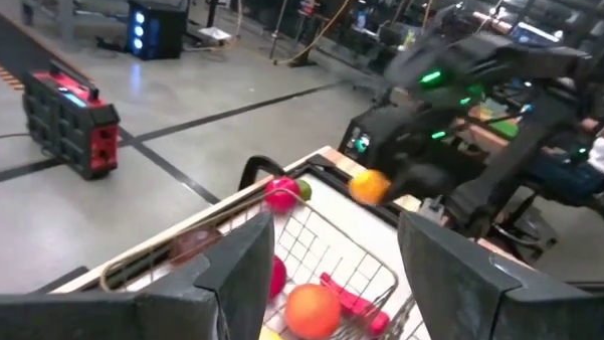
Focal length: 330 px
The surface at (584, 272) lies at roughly 267 cm from the camera.
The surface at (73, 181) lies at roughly 166 cm from the camera.
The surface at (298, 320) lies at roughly 42 cm from the camera.
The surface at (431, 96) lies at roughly 41 cm from the camera.
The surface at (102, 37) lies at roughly 319 cm from the camera.
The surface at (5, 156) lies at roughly 163 cm from the camera.
